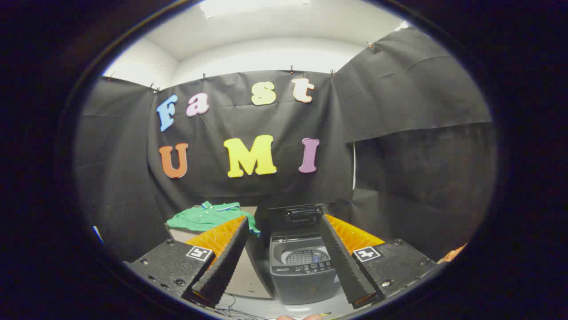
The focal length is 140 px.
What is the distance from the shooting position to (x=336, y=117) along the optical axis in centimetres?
94.9

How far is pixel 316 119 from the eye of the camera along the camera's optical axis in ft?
3.149

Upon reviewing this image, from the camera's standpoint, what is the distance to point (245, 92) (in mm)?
848

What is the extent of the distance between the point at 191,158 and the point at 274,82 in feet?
2.862

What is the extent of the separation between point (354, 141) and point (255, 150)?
2.147 feet

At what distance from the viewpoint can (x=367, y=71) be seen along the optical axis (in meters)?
0.542

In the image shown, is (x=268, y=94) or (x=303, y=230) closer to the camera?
(x=303, y=230)

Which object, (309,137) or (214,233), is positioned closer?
(214,233)

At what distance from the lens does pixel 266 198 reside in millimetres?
1029

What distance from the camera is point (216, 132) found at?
34.76 inches

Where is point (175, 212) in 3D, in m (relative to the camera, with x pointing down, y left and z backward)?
(0.525, 1.027, -0.911)

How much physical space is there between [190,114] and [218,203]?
80.9 cm

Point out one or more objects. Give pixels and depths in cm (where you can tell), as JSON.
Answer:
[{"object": "washing machine", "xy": [303, 273]}, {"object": "green shirt", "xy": [208, 217], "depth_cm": 51.0}, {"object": "table", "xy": [243, 278]}]

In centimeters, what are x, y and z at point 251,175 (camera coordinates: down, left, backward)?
(10.8, 25.5, -98.3)

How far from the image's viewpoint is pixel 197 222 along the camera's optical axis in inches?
17.50

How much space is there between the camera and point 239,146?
92.9 cm

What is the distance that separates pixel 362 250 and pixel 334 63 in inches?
51.49

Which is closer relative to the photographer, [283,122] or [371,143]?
[371,143]
